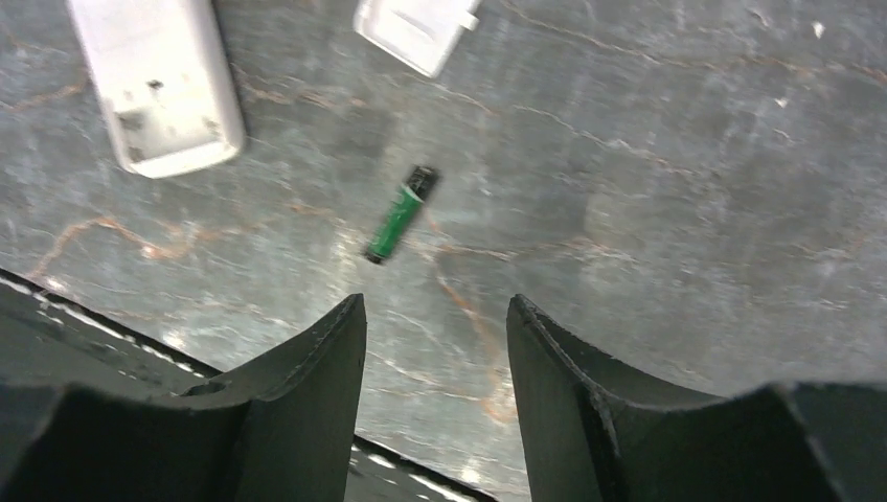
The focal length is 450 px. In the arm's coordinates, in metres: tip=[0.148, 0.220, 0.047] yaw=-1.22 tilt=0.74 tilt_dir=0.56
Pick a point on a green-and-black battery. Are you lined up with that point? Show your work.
Green-and-black battery: pixel (416, 187)
Where the gripper would land, going straight down: (455, 277)
Offset right in the picture ≈ -0.015 m
Offset up in the picture ≈ 0.037 m
Picture right, in the arm's axes = (cos(yaw), sin(yaw)) = (cos(-1.22), sin(-1.22)) = (0.344, -0.939)
Picture up, in the arm's axes = (-sin(yaw), cos(yaw)) = (0.939, 0.344)
Move = offset right · picture right + offset up · picture up = -0.015 · (0.344, -0.939) + 0.037 · (0.939, 0.344) = (0.030, 0.027) m
Goal = tip + move = (0.148, 0.220) + (0.030, 0.027) = (0.178, 0.247) m
Length of the move = √(0.030² + 0.027²) = 0.040 m
Lined up (within 0.02 m)? 0.040 ≥ 0.02, so no
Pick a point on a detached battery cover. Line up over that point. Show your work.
Detached battery cover: pixel (414, 26)
Where the gripper would land, going straight down: (455, 277)
Offset right in the picture ≈ -0.015 m
Offset up in the picture ≈ 0.097 m
Picture right, in the arm's axes = (cos(yaw), sin(yaw)) = (cos(-1.22), sin(-1.22)) = (0.344, -0.939)
Picture up, in the arm's axes = (-sin(yaw), cos(yaw)) = (0.939, 0.344)
Move = offset right · picture right + offset up · picture up = -0.015 · (0.344, -0.939) + 0.097 · (0.939, 0.344) = (0.086, 0.047) m
Goal = tip + move = (0.148, 0.220) + (0.086, 0.047) = (0.234, 0.267) m
Length of the move = √(0.086² + 0.047²) = 0.098 m
Lined up before the move (within 0.02 m)? 0.098 ≥ 0.02, so no
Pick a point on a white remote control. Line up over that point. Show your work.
White remote control: pixel (149, 39)
Where the gripper would land, going straight down: (455, 277)
Offset right in the picture ≈ -0.118 m
Offset up in the picture ≈ 0.094 m
Picture right, in the arm's axes = (cos(yaw), sin(yaw)) = (cos(-1.22), sin(-1.22)) = (0.344, -0.939)
Picture up, in the arm's axes = (-sin(yaw), cos(yaw)) = (0.939, 0.344)
Move = offset right · picture right + offset up · picture up = -0.118 · (0.344, -0.939) + 0.094 · (0.939, 0.344) = (0.048, 0.143) m
Goal = tip + move = (0.148, 0.220) + (0.048, 0.143) = (0.196, 0.363) m
Length of the move = √(0.048² + 0.143²) = 0.151 m
Lined up before the move (within 0.02 m)? 0.151 ≥ 0.02, so no
